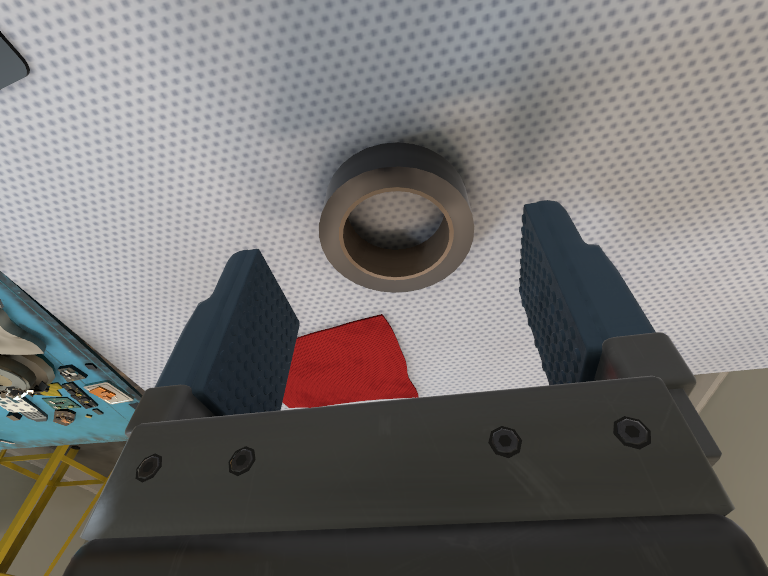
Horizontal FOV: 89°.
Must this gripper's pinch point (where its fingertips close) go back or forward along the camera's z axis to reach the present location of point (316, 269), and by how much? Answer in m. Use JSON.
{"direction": "forward", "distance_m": 0.051}

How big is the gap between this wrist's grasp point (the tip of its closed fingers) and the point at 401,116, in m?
0.053

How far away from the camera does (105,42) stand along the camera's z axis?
119 millimetres

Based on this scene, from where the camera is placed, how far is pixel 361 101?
0.425 ft

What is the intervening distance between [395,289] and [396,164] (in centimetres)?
5.6

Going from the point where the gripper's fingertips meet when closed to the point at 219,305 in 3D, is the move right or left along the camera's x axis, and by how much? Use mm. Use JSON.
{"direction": "left", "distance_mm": 49}

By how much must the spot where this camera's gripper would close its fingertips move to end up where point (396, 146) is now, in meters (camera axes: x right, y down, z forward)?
(0.001, -0.044, 0.005)

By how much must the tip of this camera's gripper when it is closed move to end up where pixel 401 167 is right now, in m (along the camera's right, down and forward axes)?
(0.002, -0.034, -0.005)

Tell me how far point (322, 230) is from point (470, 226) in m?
0.054

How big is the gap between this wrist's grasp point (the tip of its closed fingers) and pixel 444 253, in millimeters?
29

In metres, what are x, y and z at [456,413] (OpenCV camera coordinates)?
(0.012, 0.021, 0.064)

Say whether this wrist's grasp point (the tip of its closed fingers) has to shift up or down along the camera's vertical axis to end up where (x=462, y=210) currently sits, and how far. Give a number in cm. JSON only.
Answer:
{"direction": "up", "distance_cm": 2.2}

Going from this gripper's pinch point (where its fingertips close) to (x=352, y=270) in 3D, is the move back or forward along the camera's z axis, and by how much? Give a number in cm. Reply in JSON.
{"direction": "forward", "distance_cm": 2.7}

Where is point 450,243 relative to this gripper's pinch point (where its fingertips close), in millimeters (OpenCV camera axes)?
(21, -11, 17)

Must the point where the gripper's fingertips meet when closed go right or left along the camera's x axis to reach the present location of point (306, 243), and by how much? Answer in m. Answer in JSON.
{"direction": "left", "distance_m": 0.038}

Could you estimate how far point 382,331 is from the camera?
21.1 centimetres

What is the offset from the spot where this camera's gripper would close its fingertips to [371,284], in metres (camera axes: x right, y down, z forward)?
(-0.009, 0.004, 0.032)

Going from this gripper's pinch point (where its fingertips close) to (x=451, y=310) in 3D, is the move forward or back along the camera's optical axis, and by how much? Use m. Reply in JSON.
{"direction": "forward", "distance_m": 0.070}

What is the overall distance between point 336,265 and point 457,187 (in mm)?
56

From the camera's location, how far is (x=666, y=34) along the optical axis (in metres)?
0.115
